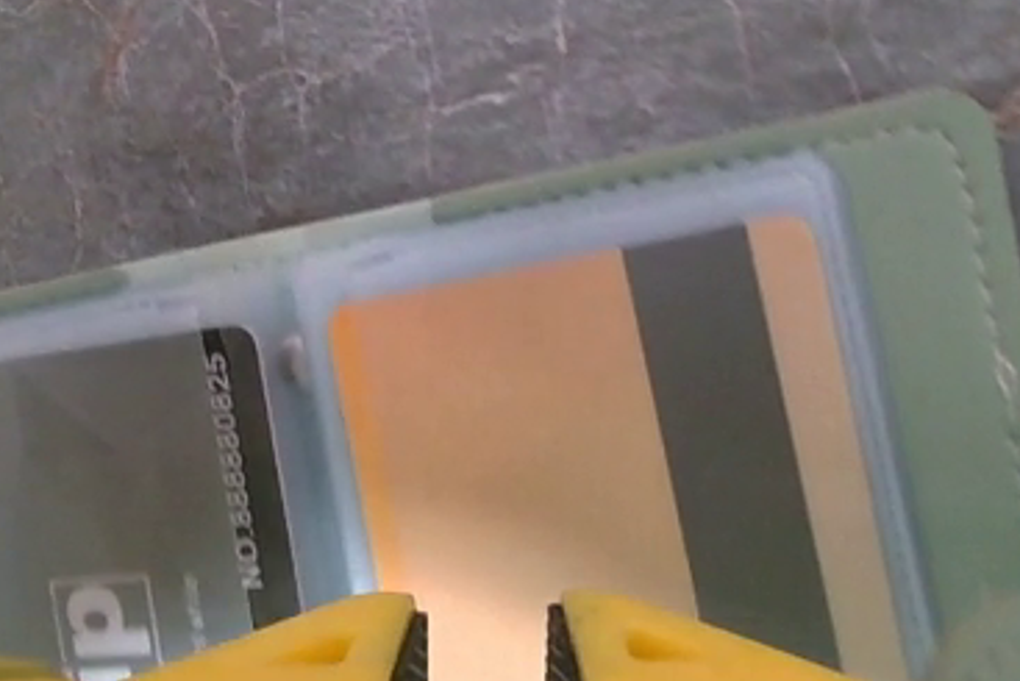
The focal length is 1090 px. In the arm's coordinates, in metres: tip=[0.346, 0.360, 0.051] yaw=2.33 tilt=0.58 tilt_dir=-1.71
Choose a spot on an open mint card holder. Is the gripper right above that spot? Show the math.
Open mint card holder: pixel (951, 296)
Where the gripper would land: (577, 554)
Error right in the picture: about 0.037 m
Error up in the picture: about 0.028 m
Picture right, in the arm's axes = (cos(yaw), sin(yaw)) = (cos(2.33), sin(2.33)) = (-0.688, 0.725)
Picture up, in the arm's axes = (-sin(yaw), cos(yaw)) = (-0.725, -0.688)
Move = error right * picture right + error up * picture up = 0.037 * (-0.688, 0.725) + 0.028 * (-0.725, -0.688) = (-0.046, 0.008) m
Goal = tip + move = (0.346, 0.360) + (-0.046, 0.008) = (0.300, 0.368) m
Distance to move = sqrt((-0.046)^2 + 0.008^2) = 0.047 m
Lined up (within 0.02 m)? 0.047 >= 0.02, so no
